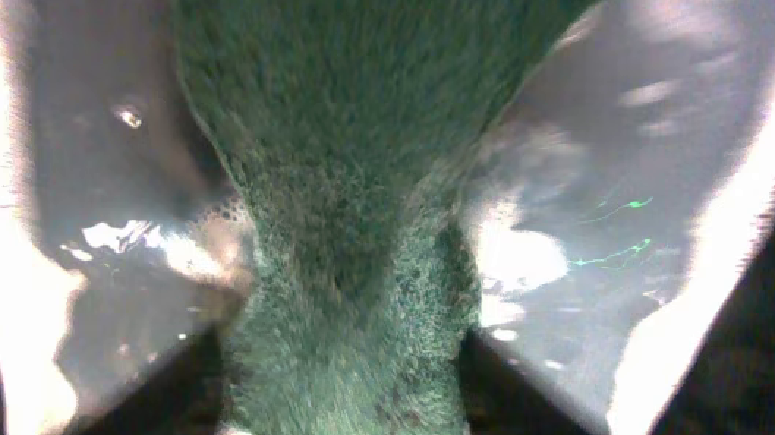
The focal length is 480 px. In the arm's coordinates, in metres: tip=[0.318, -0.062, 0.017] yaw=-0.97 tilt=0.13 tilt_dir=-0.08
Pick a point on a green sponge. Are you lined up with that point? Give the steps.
Green sponge: at (371, 24)
Spot straight below the gripper: (330, 296)
Gap right in the picture: about 0.007 m
Gap up in the picture: about 0.061 m
Picture right, in the arm's axes = (cos(yaw), sin(yaw)) = (cos(-0.97), sin(-0.97)) = (0.565, -0.825)
Picture up, in the arm's axes = (-sin(yaw), cos(yaw)) = (0.825, 0.565)
Move = gap right * picture right + gap up * picture up = 0.007 * (0.565, -0.825) + 0.061 * (0.825, 0.565) = (0.054, 0.029) m
Goal = tip + move = (0.318, -0.062) + (0.054, 0.029) = (0.372, -0.033) m
Distance to move = sqrt(0.054^2 + 0.029^2) = 0.061 m
Lined up (within 0.02 m)? 0.061 >= 0.02, so no
